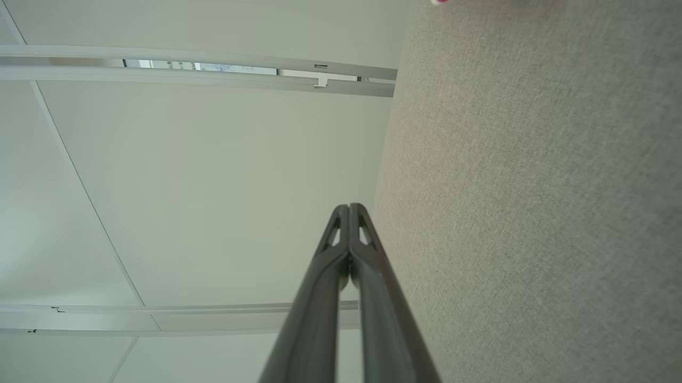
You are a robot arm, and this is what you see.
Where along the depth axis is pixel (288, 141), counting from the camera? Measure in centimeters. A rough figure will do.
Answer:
81 cm.
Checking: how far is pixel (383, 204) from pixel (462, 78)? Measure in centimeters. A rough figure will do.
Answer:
26 cm.
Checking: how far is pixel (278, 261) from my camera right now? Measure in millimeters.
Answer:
1055 mm.
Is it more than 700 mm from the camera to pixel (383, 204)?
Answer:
No.
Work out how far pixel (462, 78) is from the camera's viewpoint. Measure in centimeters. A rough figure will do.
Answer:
23 cm.
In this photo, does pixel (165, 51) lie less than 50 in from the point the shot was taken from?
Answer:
Yes.
